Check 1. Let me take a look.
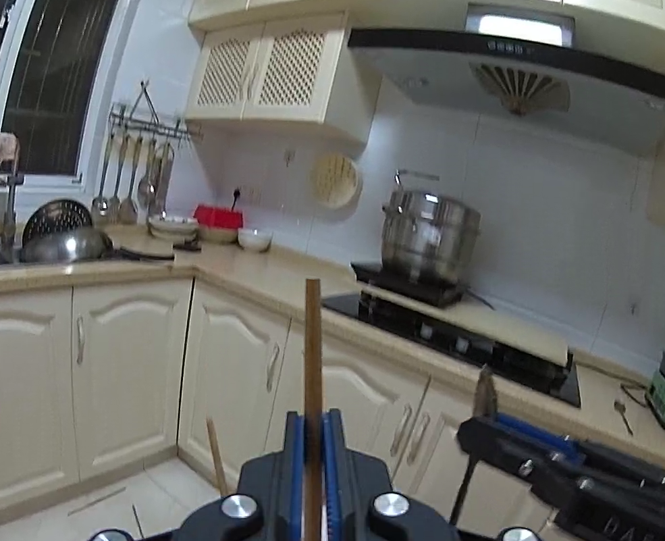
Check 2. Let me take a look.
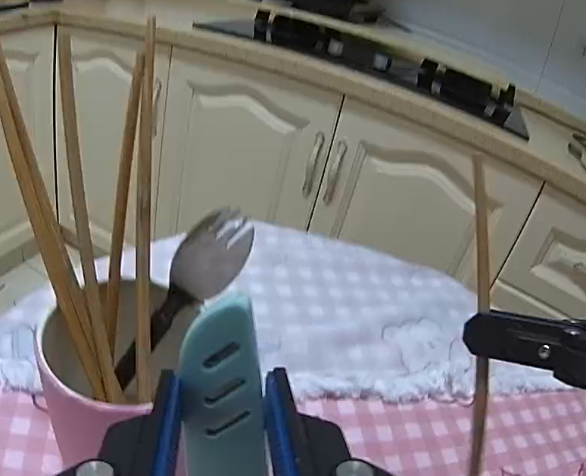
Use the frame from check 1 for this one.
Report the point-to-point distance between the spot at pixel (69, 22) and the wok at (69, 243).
96.0 cm.
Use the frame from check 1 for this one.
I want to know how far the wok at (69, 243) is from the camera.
103.9 cm.
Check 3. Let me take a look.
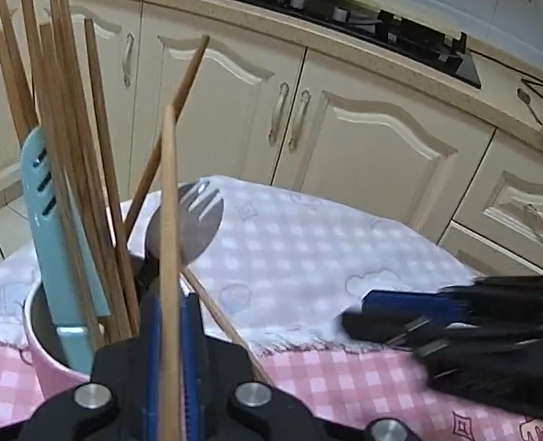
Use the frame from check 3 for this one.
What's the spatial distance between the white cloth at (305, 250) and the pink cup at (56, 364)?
28.9 cm.
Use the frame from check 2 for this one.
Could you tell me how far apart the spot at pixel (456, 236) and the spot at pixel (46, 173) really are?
113.3 cm.
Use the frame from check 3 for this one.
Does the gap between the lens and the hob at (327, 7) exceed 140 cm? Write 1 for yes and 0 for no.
0
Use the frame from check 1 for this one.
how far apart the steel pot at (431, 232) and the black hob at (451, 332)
27.8 cm.
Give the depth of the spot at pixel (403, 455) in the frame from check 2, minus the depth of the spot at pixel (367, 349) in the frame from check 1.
-69.2 cm.
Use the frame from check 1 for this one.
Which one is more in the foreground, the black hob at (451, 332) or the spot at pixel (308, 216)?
The black hob at (451, 332).
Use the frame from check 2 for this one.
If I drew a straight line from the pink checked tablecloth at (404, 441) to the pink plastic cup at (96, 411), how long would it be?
22.7 cm.
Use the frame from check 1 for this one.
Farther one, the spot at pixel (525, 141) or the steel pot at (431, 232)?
The spot at pixel (525, 141).
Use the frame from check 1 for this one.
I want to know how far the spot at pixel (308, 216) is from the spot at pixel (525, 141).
92.6 cm.
